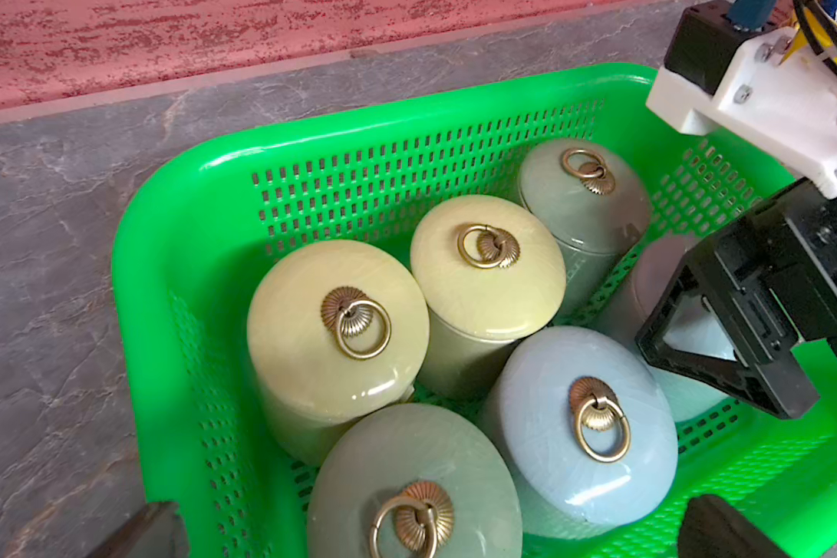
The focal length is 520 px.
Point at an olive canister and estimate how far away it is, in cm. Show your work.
Pixel: (337, 315)
Edge pixels: (260, 392), (411, 277)
Size in pixels = √((411 − 260)² + (392 − 277)²) = 190 px
Actual size ≈ 8.1 cm
Depth = focal length × actual size / size in pixels = 520 × 8.1 / 190 = 22.2 cm
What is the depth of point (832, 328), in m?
0.187
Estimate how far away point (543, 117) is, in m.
0.350
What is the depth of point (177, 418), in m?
0.191
